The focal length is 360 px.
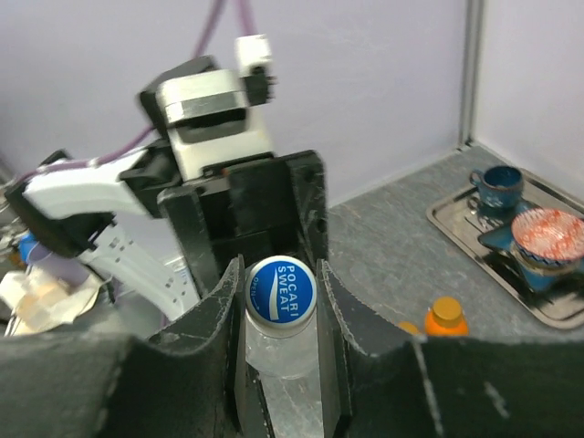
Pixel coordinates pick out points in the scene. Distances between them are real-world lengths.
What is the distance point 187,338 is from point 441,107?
0.981m

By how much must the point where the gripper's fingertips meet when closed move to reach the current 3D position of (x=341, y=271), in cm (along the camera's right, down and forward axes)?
(11.1, 8.9, 61.0)

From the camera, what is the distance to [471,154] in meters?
0.906

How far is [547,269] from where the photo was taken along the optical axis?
60.6 centimetres

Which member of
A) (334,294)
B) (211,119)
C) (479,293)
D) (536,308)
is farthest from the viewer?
(479,293)

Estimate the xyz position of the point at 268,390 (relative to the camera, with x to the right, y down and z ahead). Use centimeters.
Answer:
(-3.8, 29.8, 62.1)

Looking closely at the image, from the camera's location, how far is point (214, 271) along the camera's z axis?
22.1cm

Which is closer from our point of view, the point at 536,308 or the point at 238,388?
the point at 238,388

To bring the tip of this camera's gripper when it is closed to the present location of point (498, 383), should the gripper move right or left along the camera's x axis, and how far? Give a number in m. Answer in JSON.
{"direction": "right", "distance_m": 0.021}

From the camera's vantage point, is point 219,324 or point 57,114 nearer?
point 219,324

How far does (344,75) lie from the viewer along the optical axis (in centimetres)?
78.0

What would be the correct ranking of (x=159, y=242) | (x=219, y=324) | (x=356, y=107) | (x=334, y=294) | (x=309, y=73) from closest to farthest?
(x=219, y=324), (x=334, y=294), (x=309, y=73), (x=356, y=107), (x=159, y=242)

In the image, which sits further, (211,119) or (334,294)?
(211,119)

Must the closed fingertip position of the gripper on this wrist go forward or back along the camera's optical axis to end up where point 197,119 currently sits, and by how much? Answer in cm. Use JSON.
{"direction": "forward", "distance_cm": 3.8}

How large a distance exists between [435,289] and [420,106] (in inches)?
18.59

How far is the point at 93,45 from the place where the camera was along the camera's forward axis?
1.978ft

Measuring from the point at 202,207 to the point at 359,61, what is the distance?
66.5 centimetres

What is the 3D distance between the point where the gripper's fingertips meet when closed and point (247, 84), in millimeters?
105

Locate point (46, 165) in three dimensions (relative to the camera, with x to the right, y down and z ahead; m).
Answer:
(-0.299, -0.066, 0.432)

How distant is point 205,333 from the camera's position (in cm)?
7.8

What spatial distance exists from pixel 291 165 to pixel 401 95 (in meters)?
0.737

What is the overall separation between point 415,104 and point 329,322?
90.1 centimetres

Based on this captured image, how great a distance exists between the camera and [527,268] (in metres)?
0.617

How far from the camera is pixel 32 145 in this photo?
66.5 cm

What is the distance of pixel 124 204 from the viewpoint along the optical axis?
1.262 ft

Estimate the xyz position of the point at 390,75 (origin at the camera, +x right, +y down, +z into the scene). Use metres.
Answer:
(0.228, -0.330, 0.812)

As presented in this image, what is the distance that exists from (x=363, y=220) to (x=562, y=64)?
1.567 ft
